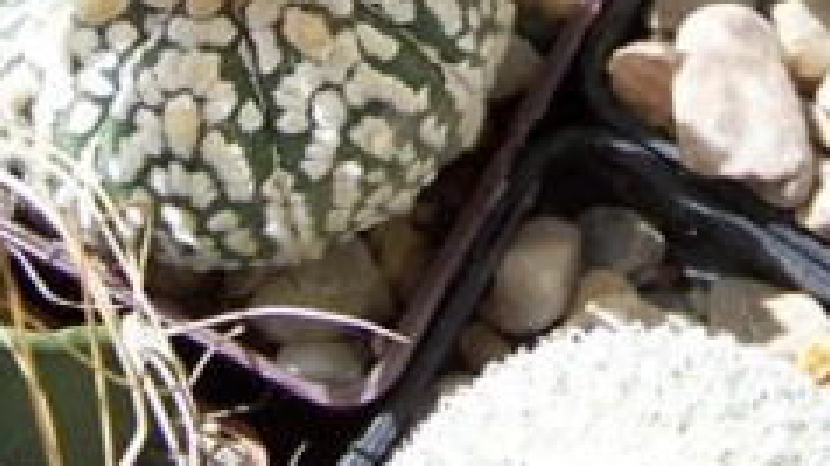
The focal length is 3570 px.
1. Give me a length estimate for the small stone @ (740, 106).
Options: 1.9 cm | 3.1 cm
1.9 cm
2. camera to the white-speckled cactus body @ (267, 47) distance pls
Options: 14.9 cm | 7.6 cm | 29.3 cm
29.3 cm
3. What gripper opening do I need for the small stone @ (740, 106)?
1.2 cm
